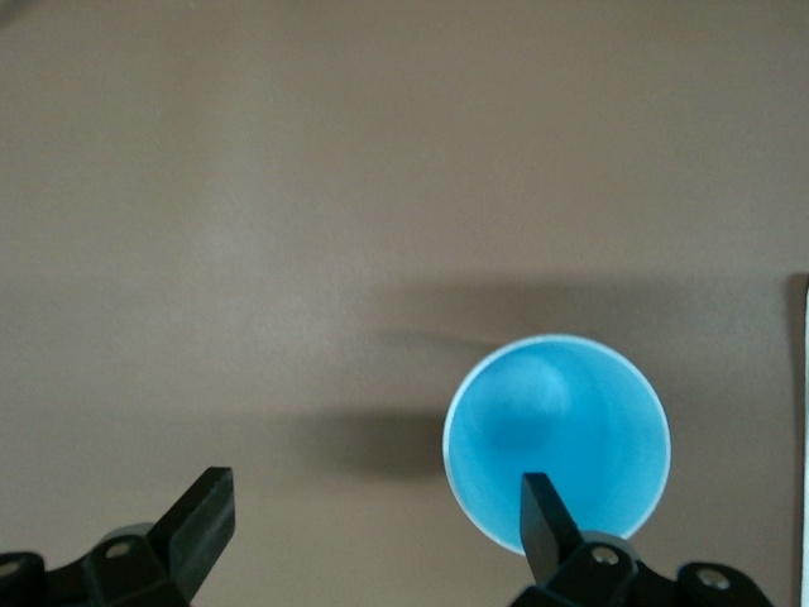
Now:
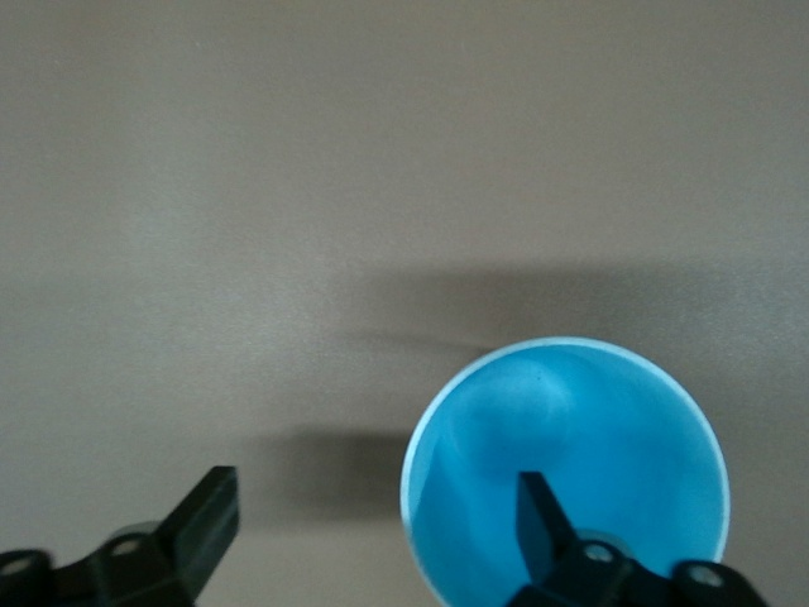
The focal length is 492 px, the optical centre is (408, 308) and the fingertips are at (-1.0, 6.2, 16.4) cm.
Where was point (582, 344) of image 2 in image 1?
[575, 342]
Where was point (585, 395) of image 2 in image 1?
[576, 384]
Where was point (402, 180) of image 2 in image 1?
[433, 209]
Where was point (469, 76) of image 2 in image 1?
[488, 128]
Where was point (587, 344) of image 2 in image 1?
[579, 342]
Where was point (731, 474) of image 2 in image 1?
[687, 450]
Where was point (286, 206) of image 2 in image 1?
[340, 229]
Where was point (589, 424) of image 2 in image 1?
[579, 405]
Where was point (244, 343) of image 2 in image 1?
[304, 338]
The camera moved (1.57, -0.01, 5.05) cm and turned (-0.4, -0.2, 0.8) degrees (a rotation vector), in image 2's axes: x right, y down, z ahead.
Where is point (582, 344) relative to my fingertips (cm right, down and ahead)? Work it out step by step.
In image 1: (575, 342)
Lens distortion: small
Without the rotation = (575, 342) rotated by (0.4, 0.2, -0.8) degrees = (577, 336)
Shift in y = 336 − 344 = -8 px, too small to triangulate
Estimated depth ≈ 15.5 cm
Right of the camera = (x − centre x) × depth / focal length = (582 − 408) × 15.5 / 492 = 5.5 cm
Down from the camera = (y − centre y) × depth / focal length = (344 − 308) × 15.5 / 492 = 1.1 cm
Offset = (right, down, depth) − fingertips = (5.5, 1.1, 15.5) − (-1.0, 6.2, 16.4) = (6.5, -5.1, -0.9) cm
Is that point where the fingertips would close? no
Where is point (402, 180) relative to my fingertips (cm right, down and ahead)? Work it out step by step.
In image 1: (433, 209)
Lens distortion: small
Without the rotation = (433, 209) rotated by (0.4, 0.2, -0.8) degrees = (433, 205)
Shift in x = 433 − 402 = 31 px
Pixels from centre = 433 − 408 = 25 px
Depth = (focal length × move right − pixels from centre × move ahead) / shift = (492 × 1.57 − 25 × 5.05) / 31 = (772.44 − 126.25) / 31 = 646.19 / 31 = 20.8 cm
Right of the camera = (x − centre x) × depth / focal length = (402 − 408) × 20.8 / 492 = -0.3 cm
Down from the camera = (y − centre y) × depth / focal length = (180 − 308) × 20.8 / 492 = -5.4 cm
Offset = (right, down, depth) − fingertips = (-0.3, -5.4, 20.8) − (-1.0, 6.2, 16.4) = (0.7, -11.6, 4.4) cm
Is that point where the fingertips would close? no
